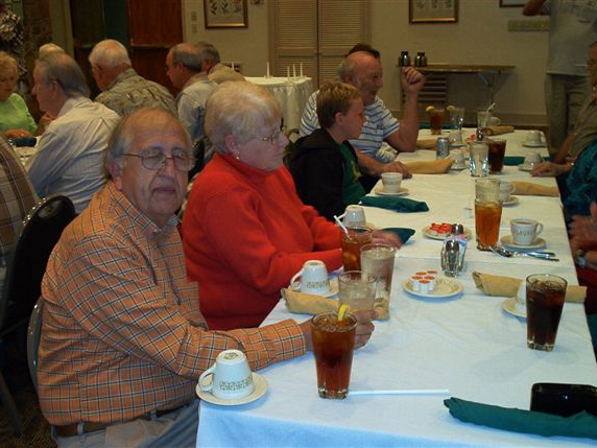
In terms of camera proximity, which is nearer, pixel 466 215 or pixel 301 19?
pixel 466 215

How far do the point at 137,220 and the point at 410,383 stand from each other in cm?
71

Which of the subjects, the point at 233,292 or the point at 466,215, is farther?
the point at 466,215

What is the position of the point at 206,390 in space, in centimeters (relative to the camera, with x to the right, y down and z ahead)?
(-17, 30, 126)

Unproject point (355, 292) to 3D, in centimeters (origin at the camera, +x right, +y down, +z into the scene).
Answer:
(13, 16, 156)

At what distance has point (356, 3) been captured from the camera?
948 cm

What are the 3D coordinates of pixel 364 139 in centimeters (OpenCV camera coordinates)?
(40, -51, 414)

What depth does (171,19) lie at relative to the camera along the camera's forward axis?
33.6 ft

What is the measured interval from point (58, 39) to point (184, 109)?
206 inches

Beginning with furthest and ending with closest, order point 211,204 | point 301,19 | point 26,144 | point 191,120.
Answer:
1. point 301,19
2. point 191,120
3. point 26,144
4. point 211,204

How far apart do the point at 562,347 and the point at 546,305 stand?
0.37 ft

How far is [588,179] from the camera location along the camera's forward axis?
9.78ft

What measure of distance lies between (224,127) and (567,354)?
118 centimetres

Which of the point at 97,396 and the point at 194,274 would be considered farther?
the point at 194,274

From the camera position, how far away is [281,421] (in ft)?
3.89

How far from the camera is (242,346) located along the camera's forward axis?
1.42 metres

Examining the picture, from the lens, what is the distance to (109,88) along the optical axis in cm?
508

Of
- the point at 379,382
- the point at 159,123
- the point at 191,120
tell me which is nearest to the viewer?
the point at 379,382

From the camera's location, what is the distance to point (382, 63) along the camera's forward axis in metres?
9.55

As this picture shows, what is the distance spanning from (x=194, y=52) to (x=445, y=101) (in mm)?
4641

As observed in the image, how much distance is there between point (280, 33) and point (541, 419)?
9.30m

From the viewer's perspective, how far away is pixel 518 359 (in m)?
1.40

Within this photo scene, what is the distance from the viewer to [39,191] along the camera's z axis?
3314 millimetres
